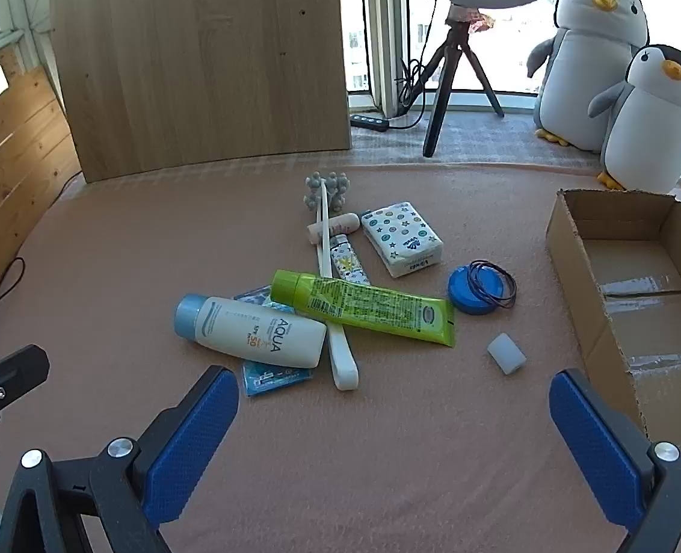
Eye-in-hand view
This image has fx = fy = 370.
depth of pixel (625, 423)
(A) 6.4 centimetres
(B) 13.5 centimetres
A
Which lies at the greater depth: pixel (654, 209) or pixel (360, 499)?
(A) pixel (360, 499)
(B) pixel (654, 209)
B
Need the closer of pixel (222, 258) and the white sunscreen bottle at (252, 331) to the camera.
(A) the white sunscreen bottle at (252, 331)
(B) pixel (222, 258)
A
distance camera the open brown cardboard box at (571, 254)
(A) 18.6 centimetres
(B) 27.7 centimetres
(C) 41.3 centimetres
B
